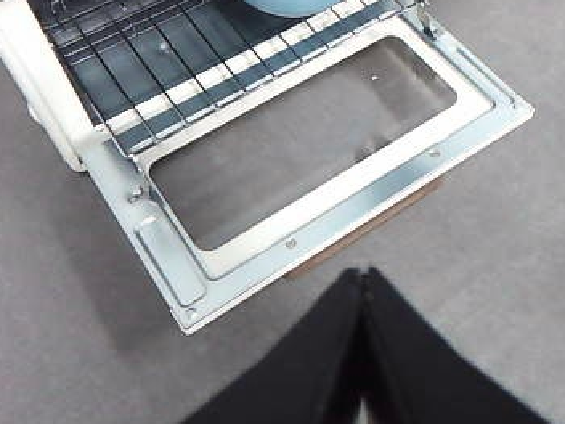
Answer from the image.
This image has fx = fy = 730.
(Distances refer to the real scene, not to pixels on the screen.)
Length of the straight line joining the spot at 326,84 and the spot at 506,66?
They're about 15.4 centimeters apart.
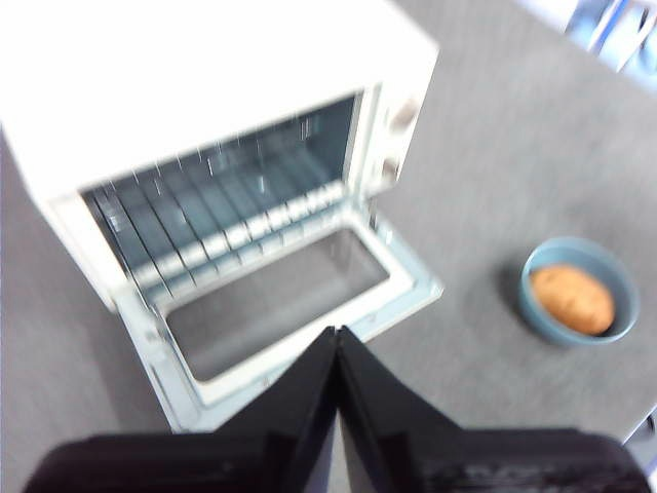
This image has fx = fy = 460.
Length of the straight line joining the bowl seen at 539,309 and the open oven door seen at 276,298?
They're about 28.2 centimeters apart.
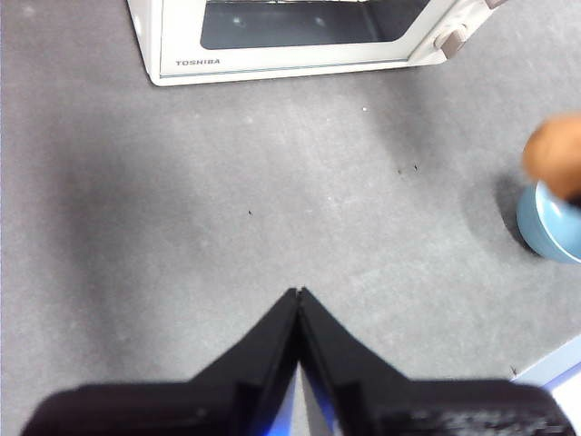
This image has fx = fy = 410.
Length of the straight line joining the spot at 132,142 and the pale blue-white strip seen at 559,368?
They're about 52.2 centimeters apart.
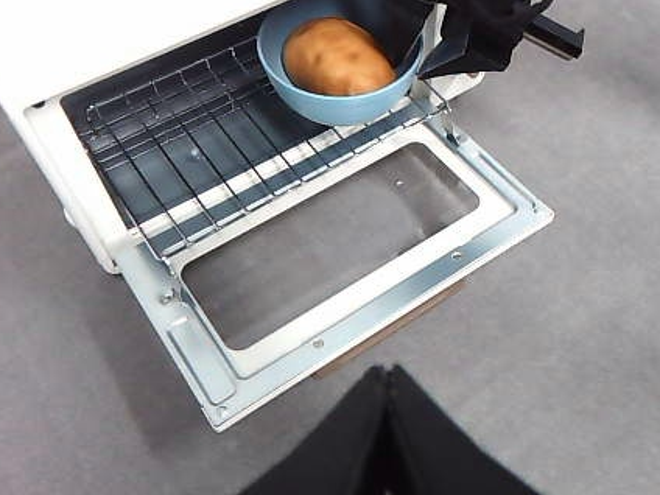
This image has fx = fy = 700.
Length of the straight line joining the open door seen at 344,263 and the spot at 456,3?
They're about 22.0 centimeters apart.
